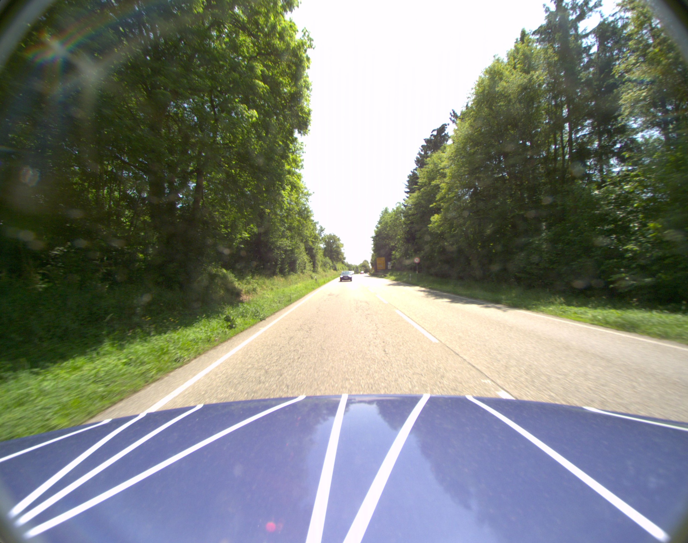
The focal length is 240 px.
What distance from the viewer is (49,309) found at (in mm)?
5421

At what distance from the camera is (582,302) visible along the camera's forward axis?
33.8 feet

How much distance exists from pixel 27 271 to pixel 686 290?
18.4m

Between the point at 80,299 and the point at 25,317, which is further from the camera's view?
the point at 80,299

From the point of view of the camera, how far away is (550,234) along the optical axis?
47.1 ft

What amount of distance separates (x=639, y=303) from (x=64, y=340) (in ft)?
58.5

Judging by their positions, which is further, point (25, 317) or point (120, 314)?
point (120, 314)

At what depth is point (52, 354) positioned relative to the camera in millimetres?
4584

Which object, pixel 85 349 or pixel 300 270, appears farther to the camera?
pixel 300 270

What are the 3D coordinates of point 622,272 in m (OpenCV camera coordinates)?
(11.07, -0.06, 9.65)

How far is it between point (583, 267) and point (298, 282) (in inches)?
929

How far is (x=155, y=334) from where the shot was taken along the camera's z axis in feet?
22.4

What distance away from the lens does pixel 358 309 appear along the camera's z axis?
10.4 metres

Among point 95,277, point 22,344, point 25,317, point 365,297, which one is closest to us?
point 22,344

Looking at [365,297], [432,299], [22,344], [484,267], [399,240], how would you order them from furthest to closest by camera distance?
[399,240] > [484,267] > [365,297] > [432,299] > [22,344]

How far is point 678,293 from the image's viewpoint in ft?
23.7

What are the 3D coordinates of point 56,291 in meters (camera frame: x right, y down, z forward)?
(-7.17, 0.43, 6.00)

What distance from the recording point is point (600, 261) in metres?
9.66

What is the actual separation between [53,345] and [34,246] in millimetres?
2851

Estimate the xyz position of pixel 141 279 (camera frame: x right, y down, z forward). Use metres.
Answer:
(-7.34, 0.19, 8.72)

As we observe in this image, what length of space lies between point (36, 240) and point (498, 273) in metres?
22.3

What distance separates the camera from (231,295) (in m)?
13.1

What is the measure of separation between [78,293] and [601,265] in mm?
19400
